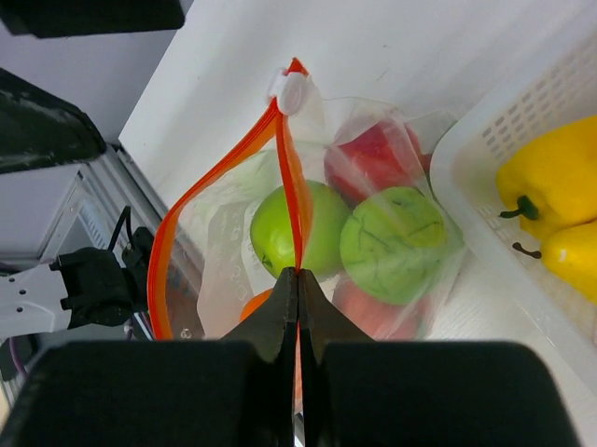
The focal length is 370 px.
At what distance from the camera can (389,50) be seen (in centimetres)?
37.8

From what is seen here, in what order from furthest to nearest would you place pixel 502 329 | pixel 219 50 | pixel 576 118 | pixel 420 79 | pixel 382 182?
1. pixel 219 50
2. pixel 420 79
3. pixel 502 329
4. pixel 576 118
5. pixel 382 182

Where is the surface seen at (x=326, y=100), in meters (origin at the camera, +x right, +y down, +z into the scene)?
(0.026, -0.140, 0.401)

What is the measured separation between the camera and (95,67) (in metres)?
0.564

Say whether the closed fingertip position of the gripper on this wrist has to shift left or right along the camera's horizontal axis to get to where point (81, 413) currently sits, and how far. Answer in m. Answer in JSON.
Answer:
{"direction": "left", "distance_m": 0.016}

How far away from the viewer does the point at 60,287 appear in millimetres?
390

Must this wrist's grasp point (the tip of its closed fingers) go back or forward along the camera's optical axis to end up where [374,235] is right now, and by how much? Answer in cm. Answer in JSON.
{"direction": "forward", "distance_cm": 7.3}

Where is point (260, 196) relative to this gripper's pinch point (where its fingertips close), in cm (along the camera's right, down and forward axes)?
(-2.5, -3.9, 8.4)

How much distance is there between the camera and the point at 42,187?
65.0 centimetres

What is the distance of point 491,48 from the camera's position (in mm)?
329

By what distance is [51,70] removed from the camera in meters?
0.527

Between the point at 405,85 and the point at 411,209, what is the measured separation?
0.630ft

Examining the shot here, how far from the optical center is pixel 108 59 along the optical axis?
56.8 centimetres

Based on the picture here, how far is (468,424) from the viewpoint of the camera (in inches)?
1.14

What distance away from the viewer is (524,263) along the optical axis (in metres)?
0.230

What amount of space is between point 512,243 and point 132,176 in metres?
0.558

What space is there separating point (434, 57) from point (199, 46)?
339 millimetres

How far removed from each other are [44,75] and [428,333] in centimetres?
61.8

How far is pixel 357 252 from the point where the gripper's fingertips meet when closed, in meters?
0.082

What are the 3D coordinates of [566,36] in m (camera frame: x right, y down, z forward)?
(0.159, -0.115, 0.217)

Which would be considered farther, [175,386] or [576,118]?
[576,118]

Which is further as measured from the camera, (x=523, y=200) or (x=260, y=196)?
(x=523, y=200)

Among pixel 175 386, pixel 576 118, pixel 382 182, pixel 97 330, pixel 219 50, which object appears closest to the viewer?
pixel 175 386

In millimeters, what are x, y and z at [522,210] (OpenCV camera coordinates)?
(162, -12, 267)

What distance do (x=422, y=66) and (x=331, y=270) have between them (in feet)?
0.824

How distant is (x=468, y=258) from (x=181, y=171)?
39.6cm

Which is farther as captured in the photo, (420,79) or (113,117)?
(113,117)
